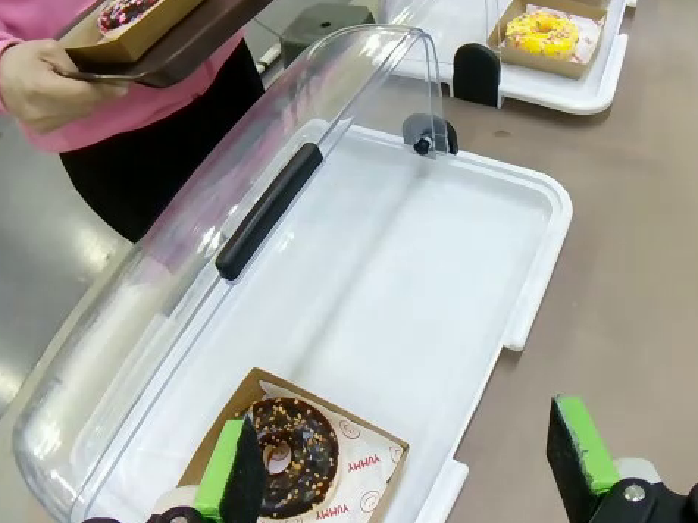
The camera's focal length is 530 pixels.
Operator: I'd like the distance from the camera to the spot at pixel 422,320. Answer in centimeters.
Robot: Its depth is about 44.6 cm.
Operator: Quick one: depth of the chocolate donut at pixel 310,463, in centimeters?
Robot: Its depth is about 36.4 cm.
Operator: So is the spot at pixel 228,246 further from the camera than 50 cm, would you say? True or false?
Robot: False
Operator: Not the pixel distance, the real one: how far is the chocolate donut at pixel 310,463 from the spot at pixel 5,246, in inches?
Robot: I'd say 85.3 in.
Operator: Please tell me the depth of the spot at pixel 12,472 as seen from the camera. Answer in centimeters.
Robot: Looks like 46.3 cm.
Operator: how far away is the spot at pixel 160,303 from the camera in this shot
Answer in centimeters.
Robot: Its depth is about 28.2 cm.
